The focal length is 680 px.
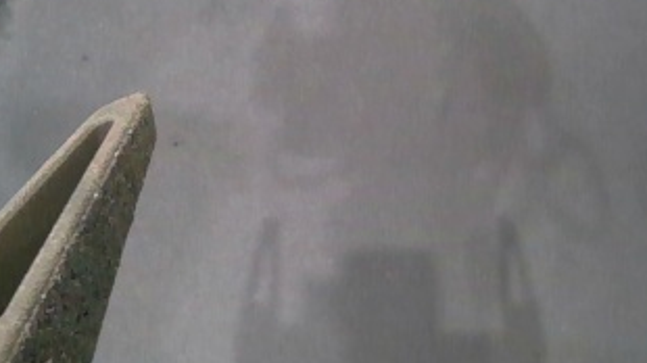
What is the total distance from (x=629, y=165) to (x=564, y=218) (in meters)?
0.038

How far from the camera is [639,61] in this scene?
301 mm

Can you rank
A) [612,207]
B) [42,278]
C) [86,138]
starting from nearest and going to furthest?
[42,278], [86,138], [612,207]

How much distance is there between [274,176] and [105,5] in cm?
11.3

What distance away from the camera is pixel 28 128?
0.313 meters

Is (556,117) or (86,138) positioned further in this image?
(556,117)

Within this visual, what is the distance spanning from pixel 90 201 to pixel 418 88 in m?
0.224

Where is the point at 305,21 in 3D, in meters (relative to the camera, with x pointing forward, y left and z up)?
(0.310, 0.008, 0.074)

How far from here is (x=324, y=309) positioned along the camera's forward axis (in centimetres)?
30.2

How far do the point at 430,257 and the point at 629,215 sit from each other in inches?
3.57

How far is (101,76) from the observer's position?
313 mm

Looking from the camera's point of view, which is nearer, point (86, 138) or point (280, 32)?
point (86, 138)

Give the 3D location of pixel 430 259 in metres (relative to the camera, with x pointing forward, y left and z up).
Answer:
(0.301, -0.048, -0.034)

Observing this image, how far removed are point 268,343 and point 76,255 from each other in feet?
0.713

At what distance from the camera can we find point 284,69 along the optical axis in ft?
1.013

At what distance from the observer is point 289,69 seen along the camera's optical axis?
0.309m

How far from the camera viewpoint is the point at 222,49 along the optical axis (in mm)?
311

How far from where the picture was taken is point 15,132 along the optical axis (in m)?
0.313

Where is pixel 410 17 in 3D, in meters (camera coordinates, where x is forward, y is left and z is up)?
(0.308, -0.040, 0.076)

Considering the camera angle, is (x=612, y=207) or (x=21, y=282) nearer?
(x=21, y=282)

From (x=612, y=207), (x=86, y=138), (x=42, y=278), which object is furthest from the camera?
(x=612, y=207)

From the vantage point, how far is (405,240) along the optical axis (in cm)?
30.2
